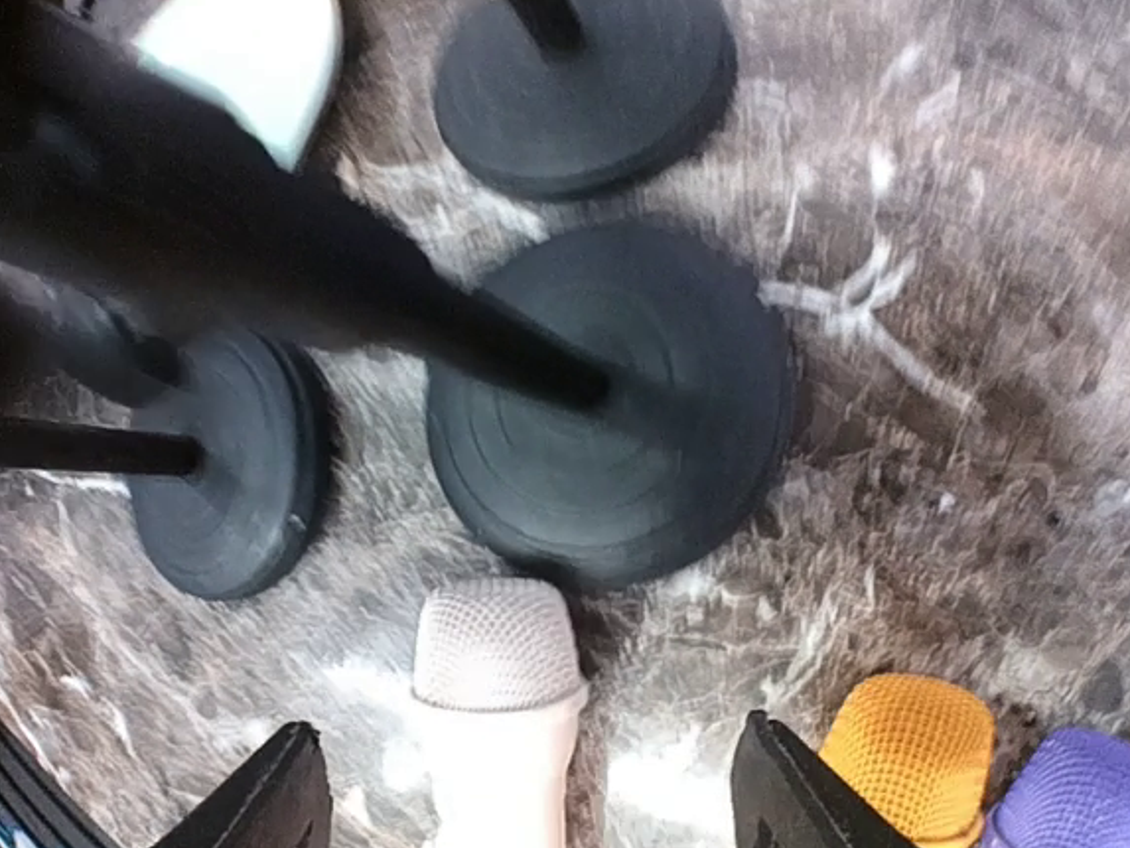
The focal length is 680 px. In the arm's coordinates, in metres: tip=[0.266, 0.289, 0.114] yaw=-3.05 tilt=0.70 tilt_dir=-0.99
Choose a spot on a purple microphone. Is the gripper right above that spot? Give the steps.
Purple microphone: at (1032, 839)
Where the gripper would land: (661, 646)
Error right in the image ≈ 0.102 m
Error up in the image ≈ -0.046 m
Image right, in the arm's axes = (cos(yaw), sin(yaw)) = (cos(-3.05), sin(-3.05)) = (-0.996, -0.091)
Image up, in the arm's axes = (-sin(yaw), cos(yaw)) = (0.091, -0.996)
Move = error right · image right + error up · image up = 0.102 · (-0.996, -0.091) + (-0.046) · (0.091, -0.996) = (-0.106, 0.037) m
Target = tip + move = (0.266, 0.289) + (-0.106, 0.037) = (0.160, 0.326) m
Length of the move = √((-0.106)² + 0.037²) = 0.112 m
Lined up (within 0.02 m)? 0.112 ≥ 0.02, so no
